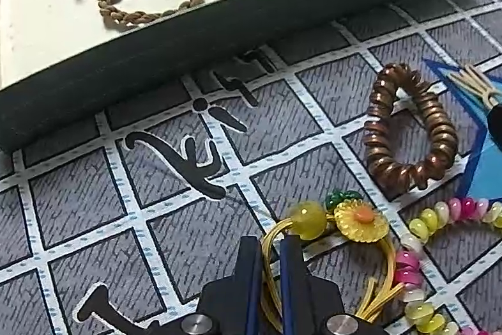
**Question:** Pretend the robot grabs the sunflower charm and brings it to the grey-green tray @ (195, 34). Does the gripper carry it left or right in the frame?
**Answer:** left

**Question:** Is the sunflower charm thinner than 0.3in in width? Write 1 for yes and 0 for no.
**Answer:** 0

